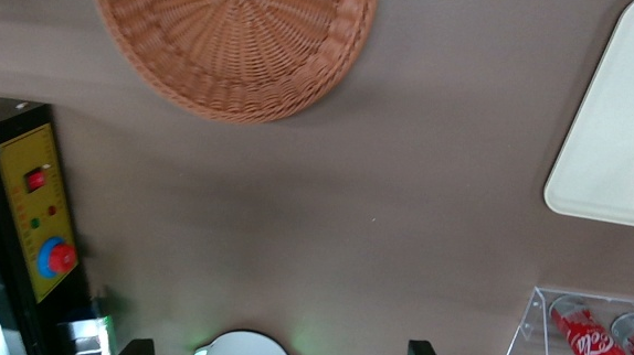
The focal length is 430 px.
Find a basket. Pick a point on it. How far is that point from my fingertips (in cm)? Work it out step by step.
Where the fingertips would meet: at (284, 346), depth ≈ 16.3 cm
Basket: at (241, 28), depth ≈ 48.5 cm
Forward = object depth - fingertip depth = 48.5 - 16.3 = 32.2 cm
Right of the fingertips ≈ -7.4 cm
Down from the fingertips ≈ -25.9 cm
Total distance = sqrt(forward^2 + right^2 + down^2) = sqrt(32.2^2 + (-7.4)^2 + (-25.9)^2) = 42.0 cm
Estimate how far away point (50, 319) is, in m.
0.619
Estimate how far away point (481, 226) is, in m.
0.588
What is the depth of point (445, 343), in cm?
69.3
